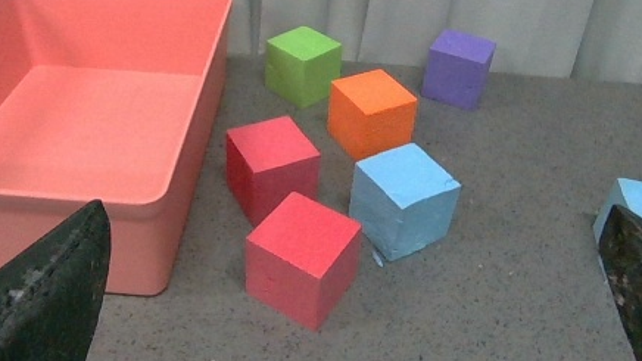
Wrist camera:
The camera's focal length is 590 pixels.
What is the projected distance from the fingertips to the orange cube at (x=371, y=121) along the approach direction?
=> I'd say 39 cm.
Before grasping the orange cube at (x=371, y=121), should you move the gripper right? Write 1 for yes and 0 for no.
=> 1
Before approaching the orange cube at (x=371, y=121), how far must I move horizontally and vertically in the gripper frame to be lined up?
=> Go 6 cm to the right and 21 cm down.
